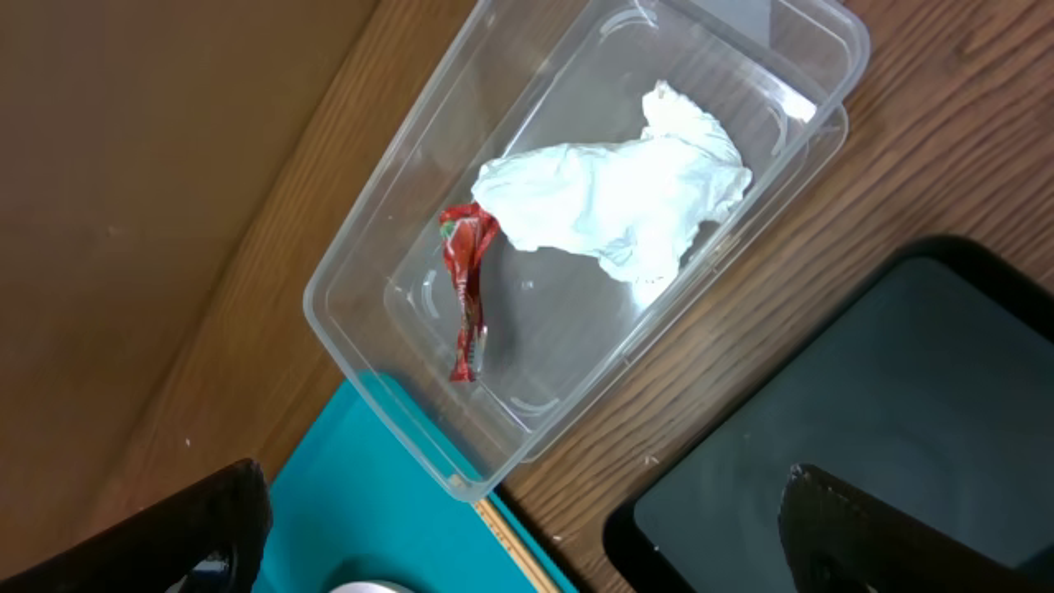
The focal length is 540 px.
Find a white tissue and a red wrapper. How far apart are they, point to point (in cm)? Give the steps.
White tissue: pixel (613, 203), depth ≈ 33.6 cm
Red wrapper: pixel (466, 223), depth ≈ 39.8 cm
Gap in the image plane ≈ 9.8 cm
Depth gap = 39.8 - 33.6 = 6.2 cm
Straight-line distance = √(gap in the image plane² + depth gap²) = √(9.8² + 6.2²) = 11.6 cm
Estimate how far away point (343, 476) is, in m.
0.496
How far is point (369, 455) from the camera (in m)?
0.481
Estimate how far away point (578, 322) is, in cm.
38.9
